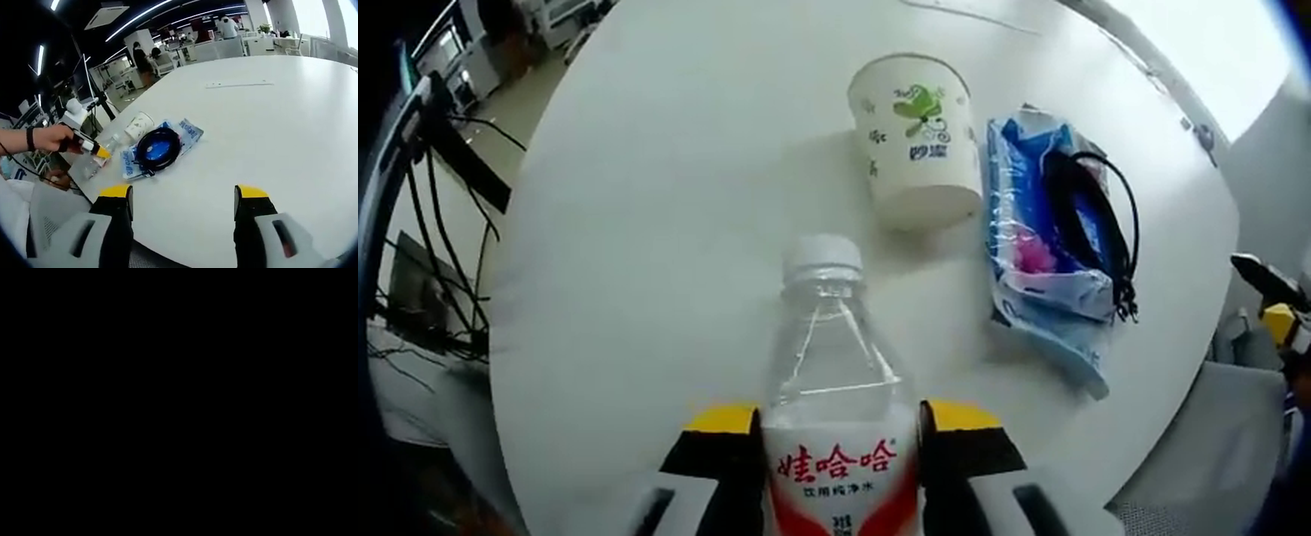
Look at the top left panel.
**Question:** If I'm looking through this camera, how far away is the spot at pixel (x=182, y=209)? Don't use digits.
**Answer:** two hundred two millimetres

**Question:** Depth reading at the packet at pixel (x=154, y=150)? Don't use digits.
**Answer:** three hundred nineteen millimetres

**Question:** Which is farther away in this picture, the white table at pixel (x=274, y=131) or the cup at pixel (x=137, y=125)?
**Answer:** the cup

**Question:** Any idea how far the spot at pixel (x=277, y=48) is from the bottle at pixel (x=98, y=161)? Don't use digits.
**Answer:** five thousand nine hundred forty-three millimetres

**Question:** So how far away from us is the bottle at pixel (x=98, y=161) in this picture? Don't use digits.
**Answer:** three hundred forty-seven millimetres

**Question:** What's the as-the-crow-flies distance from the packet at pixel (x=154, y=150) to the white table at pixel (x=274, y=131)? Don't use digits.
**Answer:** two hundred ninety-four millimetres

